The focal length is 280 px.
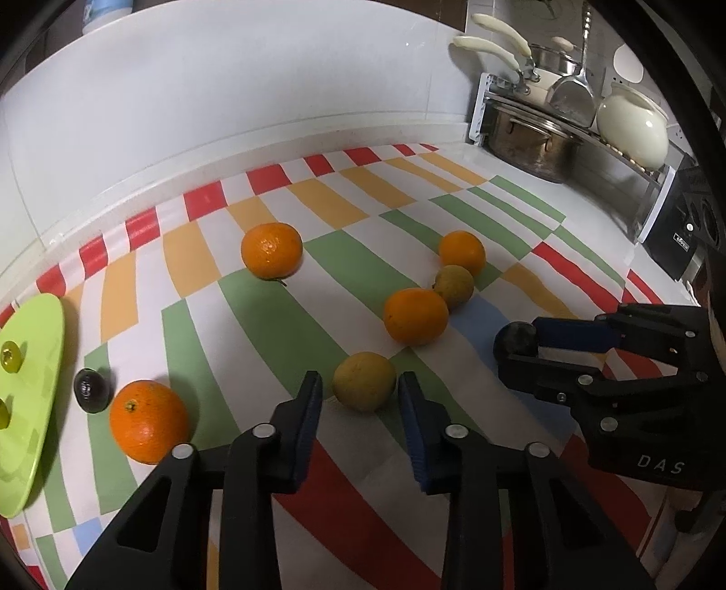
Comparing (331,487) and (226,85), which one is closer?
(331,487)

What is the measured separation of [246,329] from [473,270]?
151 mm

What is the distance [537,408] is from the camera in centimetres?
12.7

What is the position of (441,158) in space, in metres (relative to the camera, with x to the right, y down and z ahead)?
(0.124, -0.229, 0.369)

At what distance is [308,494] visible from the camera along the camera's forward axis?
9.9cm

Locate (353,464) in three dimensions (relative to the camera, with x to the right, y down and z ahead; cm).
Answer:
(-0.3, 6.9, 10.9)

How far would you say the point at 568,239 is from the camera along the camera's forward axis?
254 mm

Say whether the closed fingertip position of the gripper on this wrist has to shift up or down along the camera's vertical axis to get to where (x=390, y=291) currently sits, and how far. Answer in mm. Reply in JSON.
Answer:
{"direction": "up", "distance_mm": 46}

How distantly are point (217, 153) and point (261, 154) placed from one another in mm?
52

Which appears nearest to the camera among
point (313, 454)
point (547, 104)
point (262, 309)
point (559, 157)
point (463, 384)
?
point (313, 454)

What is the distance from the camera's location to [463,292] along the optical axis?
0.16 meters

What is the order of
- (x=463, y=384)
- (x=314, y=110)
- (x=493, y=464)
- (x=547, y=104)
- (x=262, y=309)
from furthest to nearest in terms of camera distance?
(x=547, y=104) > (x=314, y=110) > (x=262, y=309) > (x=463, y=384) > (x=493, y=464)

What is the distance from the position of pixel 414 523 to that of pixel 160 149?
14.18 inches

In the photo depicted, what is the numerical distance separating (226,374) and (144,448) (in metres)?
0.06

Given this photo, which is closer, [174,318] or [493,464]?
[493,464]

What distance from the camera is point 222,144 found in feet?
0.80

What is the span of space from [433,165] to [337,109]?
0.15 meters

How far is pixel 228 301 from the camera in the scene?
0.552ft

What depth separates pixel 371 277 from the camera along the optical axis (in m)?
0.19

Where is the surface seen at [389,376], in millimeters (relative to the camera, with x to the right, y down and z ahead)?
(13, 30, 121)

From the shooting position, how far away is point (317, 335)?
15.5 cm

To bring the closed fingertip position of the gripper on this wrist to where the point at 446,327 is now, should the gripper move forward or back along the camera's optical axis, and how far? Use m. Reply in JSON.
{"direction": "forward", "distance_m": 0.033}

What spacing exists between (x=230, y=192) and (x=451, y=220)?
0.23 m

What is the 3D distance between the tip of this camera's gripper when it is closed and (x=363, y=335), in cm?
3.3

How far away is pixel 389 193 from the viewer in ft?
0.91

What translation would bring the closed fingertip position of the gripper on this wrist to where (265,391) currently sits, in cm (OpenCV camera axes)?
(-4.7, 0.7, 0.0)
